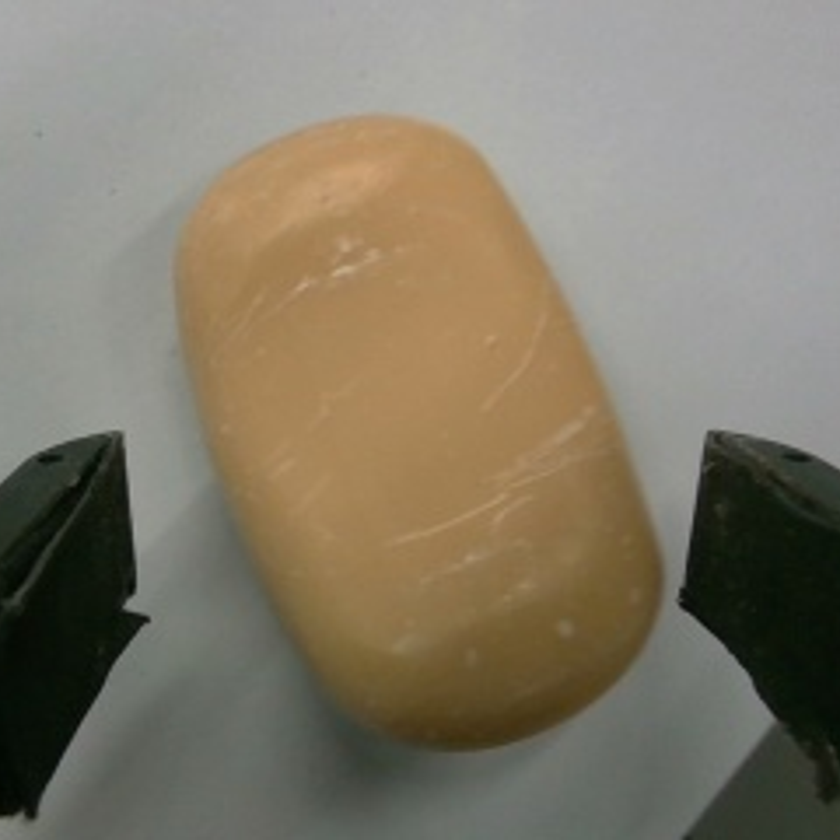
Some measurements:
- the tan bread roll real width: 0.053 metres
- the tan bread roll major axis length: 0.089 metres
